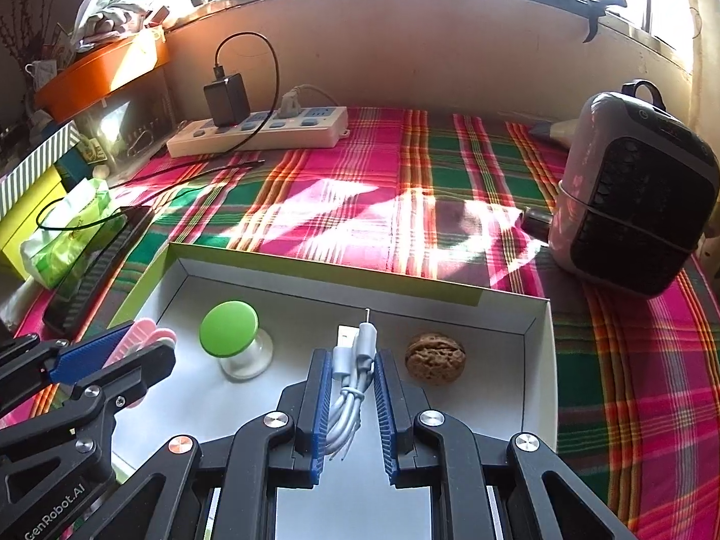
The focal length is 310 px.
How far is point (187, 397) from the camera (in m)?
0.156
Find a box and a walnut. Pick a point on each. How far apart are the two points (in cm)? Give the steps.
Box: pixel (539, 346), depth ≈ 13.5 cm
Walnut: pixel (435, 359), depth ≈ 13.5 cm
Offset across the image ≈ 5.7 cm
Depth offset = 13.5 − 13.5 = 0.0 cm
Total distance = √(offset across the image² + depth offset²) = √(5.7² + 0.0²) = 5.7 cm
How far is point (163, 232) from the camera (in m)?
0.259
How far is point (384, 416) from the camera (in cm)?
8.6
